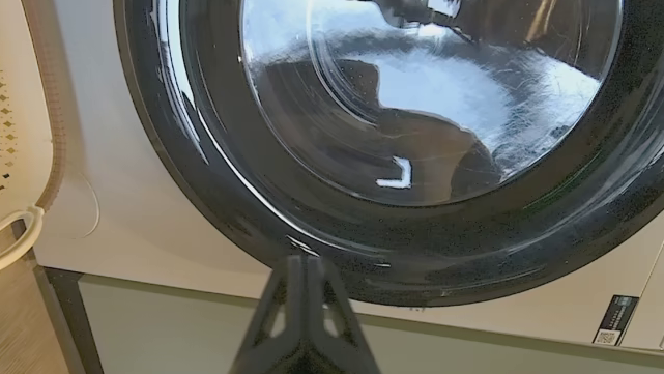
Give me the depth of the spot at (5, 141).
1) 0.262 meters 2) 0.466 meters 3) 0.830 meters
2

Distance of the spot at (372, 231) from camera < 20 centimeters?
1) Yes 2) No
2

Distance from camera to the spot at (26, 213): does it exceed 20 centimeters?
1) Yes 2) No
1

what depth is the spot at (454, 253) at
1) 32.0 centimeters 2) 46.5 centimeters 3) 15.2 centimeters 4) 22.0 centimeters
2

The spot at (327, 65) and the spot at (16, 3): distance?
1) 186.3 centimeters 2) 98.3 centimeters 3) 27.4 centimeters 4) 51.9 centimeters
3

